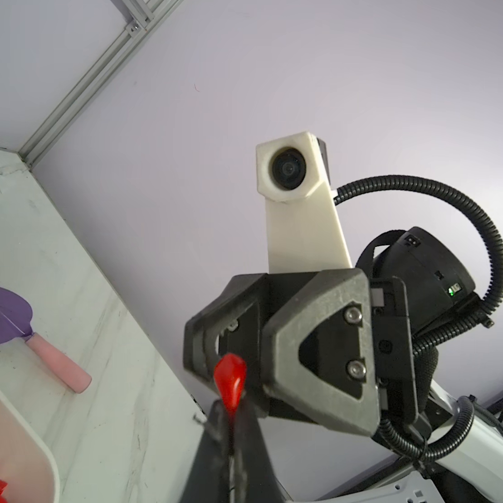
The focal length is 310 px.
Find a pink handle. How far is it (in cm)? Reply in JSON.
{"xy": [68, 371], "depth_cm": 42.0}
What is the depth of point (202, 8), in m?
0.615
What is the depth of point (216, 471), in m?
0.066
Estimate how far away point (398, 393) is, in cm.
14.6
